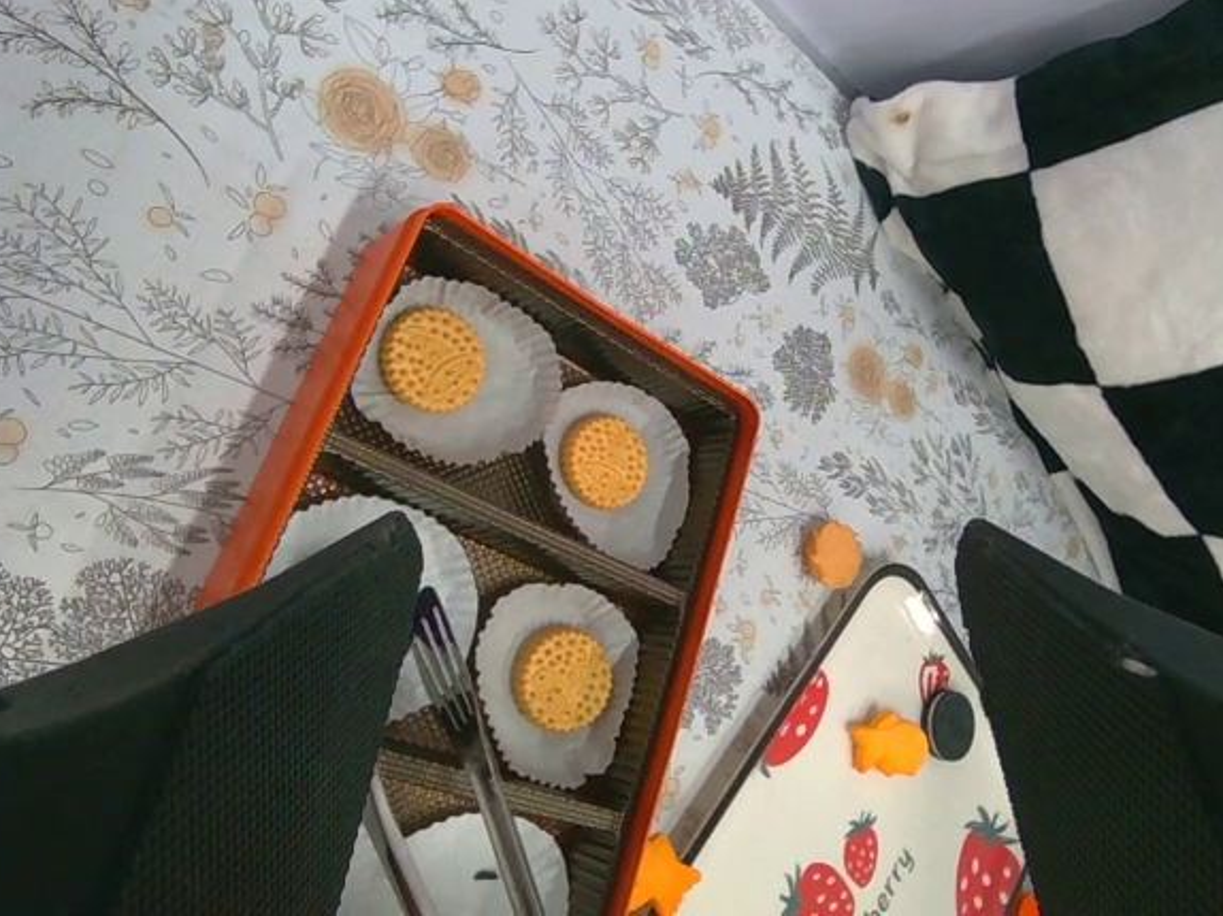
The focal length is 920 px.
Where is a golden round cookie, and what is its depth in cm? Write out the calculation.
Location: (431, 352)
Edges: (432, 307), (432, 412)
Size in pixels = 412 - 307 = 105 px
Actual size ~ 4.7 cm
Depth = focal length * actual size / size in pixels = 920 * 4.7 / 105 = 41.2 cm
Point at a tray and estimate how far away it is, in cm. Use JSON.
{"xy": [331, 456], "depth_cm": 35.1}
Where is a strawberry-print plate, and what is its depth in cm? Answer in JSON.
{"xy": [827, 840], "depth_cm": 54.6}
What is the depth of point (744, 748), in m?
0.517
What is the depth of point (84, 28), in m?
0.348
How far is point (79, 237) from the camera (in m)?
0.339
